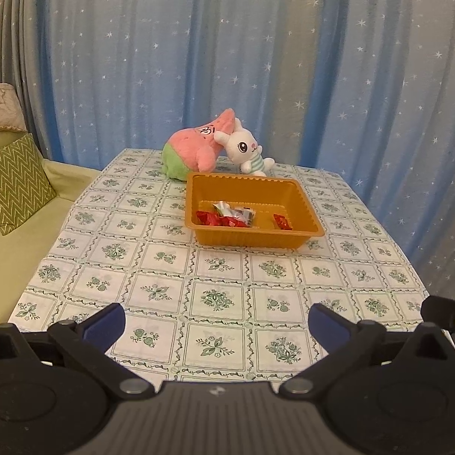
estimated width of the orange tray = 273 mm
